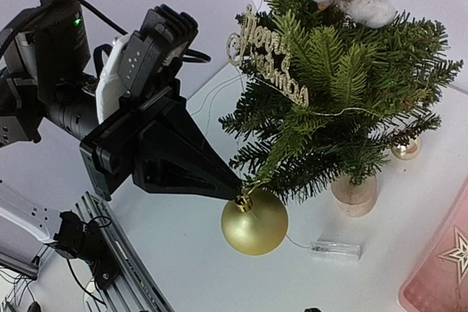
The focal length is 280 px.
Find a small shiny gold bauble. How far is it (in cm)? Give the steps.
Position in the image: (254, 218)
Opposite edges: (225, 237), (286, 209)
Span in pixels = √((286 - 225)² + (237 - 209)²) = 67 px
Real span ≈ 5.4 cm
Depth = focal length · real span / span in pixels = 280 · 5.4 / 67 = 22.6 cm
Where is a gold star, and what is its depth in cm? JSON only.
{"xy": [467, 254], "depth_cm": 30.8}
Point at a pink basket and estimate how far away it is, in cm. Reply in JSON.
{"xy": [427, 295], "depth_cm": 31.2}
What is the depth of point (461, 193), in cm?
35.8
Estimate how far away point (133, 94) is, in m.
0.156
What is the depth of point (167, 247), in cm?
55.4
